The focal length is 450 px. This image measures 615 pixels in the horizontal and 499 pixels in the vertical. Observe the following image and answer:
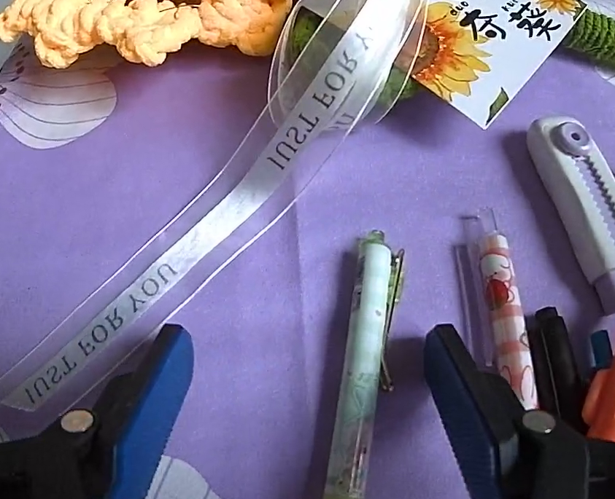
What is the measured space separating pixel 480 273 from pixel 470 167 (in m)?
0.044

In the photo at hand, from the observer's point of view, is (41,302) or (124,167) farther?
(124,167)

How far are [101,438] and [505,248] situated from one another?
124 millimetres

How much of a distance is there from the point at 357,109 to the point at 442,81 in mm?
35

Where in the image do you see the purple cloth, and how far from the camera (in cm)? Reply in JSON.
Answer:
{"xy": [168, 194], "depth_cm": 16.4}

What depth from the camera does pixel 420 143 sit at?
16.5 cm

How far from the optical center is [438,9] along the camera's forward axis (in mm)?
165

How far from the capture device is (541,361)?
116 millimetres

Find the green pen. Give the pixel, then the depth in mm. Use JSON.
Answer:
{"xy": [350, 443], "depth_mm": 108}

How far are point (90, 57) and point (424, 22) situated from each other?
0.598 ft

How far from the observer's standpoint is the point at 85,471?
0.066m

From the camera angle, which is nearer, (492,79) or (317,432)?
(317,432)

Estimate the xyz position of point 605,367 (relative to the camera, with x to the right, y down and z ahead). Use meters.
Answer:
(0.086, 0.036, 0.106)

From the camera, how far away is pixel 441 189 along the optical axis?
0.507ft

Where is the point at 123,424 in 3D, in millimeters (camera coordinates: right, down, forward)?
(-35, 34, 76)

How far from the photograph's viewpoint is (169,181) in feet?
0.548

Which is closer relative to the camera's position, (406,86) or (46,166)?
(406,86)

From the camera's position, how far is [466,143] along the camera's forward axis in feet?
0.538

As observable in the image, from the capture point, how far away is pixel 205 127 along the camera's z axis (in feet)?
0.589
